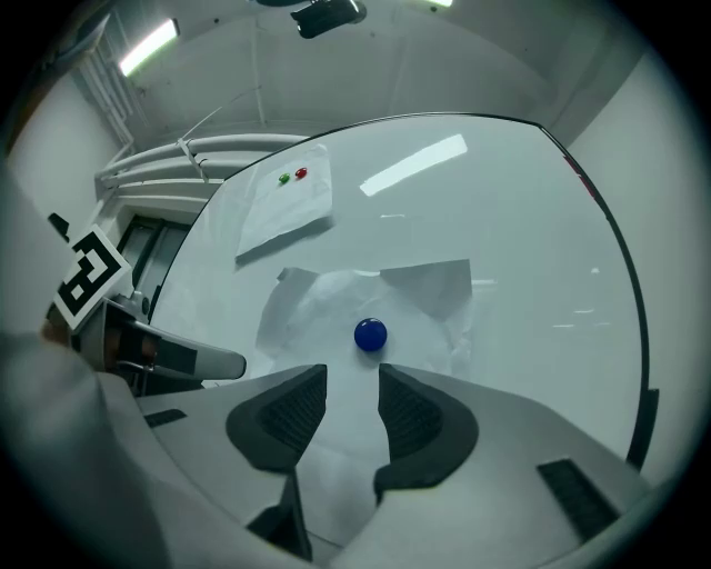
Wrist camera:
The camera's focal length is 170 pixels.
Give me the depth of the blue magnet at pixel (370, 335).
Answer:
140mm from the camera.
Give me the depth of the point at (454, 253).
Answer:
154mm from the camera.
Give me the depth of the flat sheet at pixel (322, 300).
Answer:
176mm from the camera.
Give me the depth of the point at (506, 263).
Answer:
132mm from the camera.
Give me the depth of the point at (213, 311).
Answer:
240mm from the camera.
